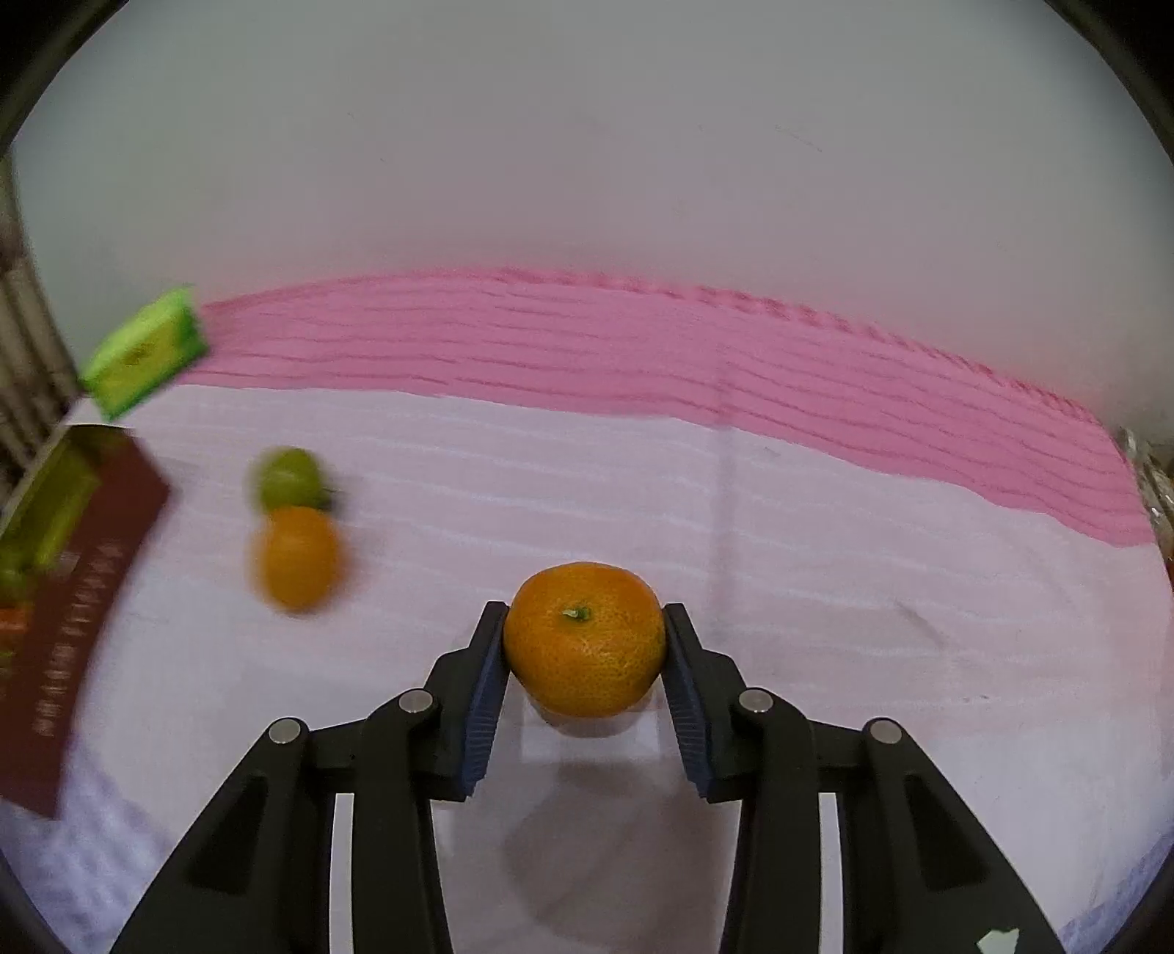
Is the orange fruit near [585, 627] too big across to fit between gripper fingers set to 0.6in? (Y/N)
Y
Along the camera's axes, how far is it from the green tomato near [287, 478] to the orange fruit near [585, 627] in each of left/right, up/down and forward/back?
5in right, 1in down, 2in back
